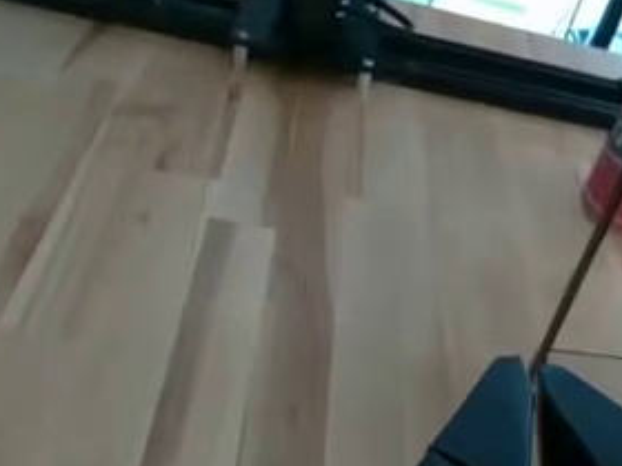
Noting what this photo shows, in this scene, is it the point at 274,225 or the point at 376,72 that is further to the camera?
the point at 376,72

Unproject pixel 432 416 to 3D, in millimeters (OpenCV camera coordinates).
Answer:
(70, 106, 410)

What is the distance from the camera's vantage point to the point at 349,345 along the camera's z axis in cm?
44.2

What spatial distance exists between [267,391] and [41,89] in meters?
0.306

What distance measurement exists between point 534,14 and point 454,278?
2760 millimetres

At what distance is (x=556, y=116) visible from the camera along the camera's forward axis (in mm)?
684

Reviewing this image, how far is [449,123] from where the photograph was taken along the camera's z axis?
2.119ft

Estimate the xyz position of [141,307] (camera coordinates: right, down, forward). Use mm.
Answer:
(-94, 44, 445)

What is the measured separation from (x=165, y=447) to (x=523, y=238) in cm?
30.3

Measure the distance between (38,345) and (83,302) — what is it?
0.035m

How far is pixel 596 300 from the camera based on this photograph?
0.499 meters

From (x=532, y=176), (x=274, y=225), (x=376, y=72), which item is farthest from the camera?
(x=376, y=72)

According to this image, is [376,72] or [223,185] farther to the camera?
[376,72]

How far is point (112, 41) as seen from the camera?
65.0cm

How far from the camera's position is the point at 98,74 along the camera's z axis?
0.609m

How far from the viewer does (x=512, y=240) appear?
53.7 cm

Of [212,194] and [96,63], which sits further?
[96,63]

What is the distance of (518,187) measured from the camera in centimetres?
59.0

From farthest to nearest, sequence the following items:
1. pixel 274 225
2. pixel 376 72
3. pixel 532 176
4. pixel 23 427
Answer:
pixel 376 72 > pixel 532 176 > pixel 274 225 > pixel 23 427

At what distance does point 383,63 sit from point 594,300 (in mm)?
303

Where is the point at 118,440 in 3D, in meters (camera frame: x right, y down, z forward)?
(-0.092, 0.103, 0.380)

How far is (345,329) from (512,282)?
13.3 centimetres

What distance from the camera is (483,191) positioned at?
57.7cm
